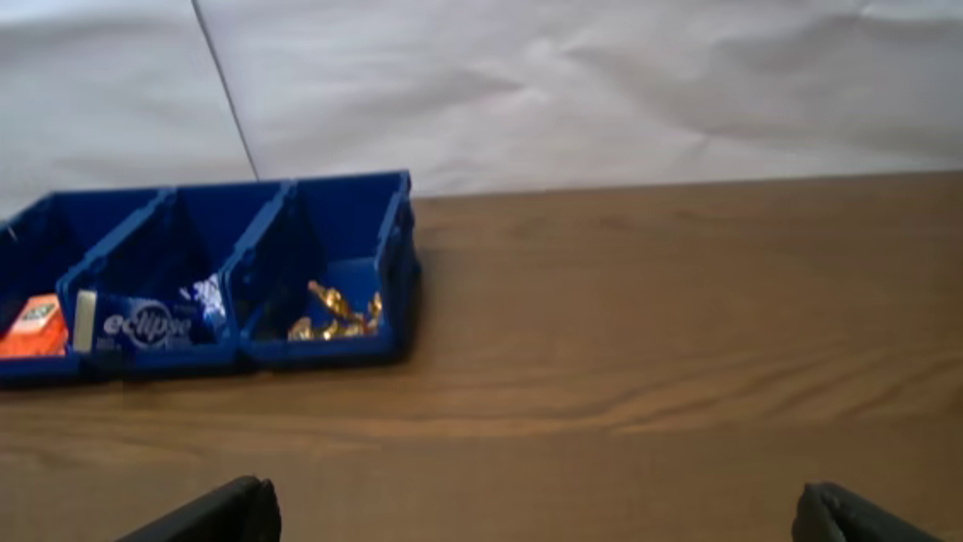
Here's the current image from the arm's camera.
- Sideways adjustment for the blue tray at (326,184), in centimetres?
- My estimate is 18.5 cm left.
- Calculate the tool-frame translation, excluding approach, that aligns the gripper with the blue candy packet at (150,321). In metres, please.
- It's 0.268 m left and 0.108 m down.
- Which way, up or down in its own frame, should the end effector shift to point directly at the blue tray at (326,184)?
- Move down.
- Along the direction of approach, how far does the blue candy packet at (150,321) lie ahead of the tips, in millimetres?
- About 247 mm, forward only.
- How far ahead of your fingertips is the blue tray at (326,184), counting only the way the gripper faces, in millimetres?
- I'd say 377 mm.
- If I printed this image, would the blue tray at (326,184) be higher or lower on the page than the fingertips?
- In the image, the blue tray at (326,184) appears higher than the fingertips.
